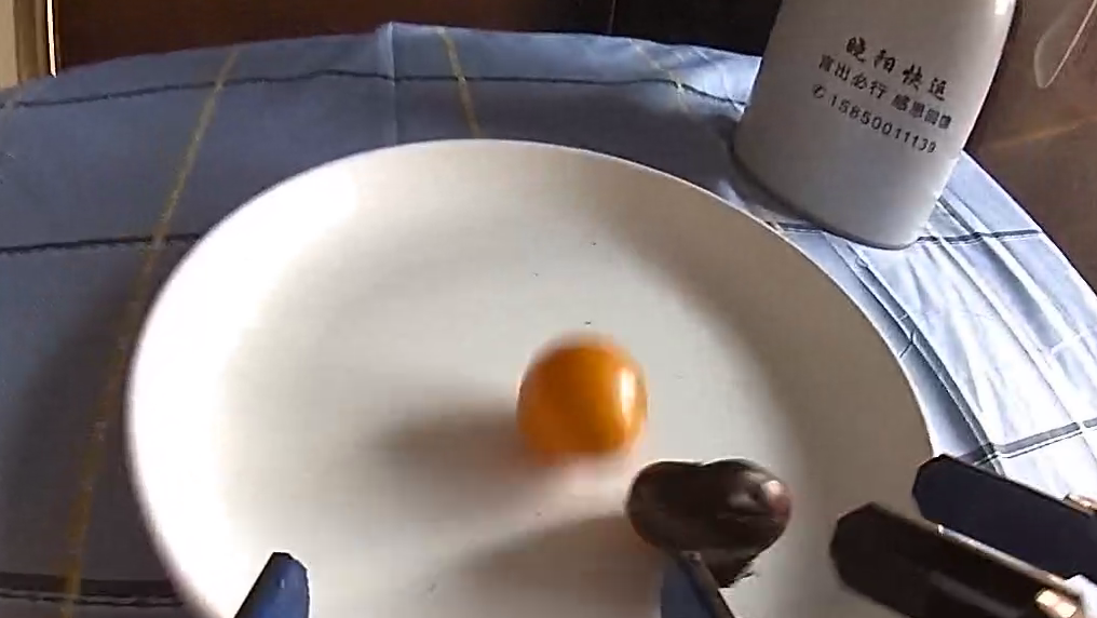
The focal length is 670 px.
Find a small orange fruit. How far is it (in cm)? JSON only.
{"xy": [585, 398], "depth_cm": 17.8}
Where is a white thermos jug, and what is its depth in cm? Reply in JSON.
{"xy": [897, 8], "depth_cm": 24.7}
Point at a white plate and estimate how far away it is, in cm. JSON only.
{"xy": [321, 398], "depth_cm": 20.8}
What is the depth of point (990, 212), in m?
0.391
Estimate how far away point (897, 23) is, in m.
0.251
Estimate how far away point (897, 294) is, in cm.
30.9
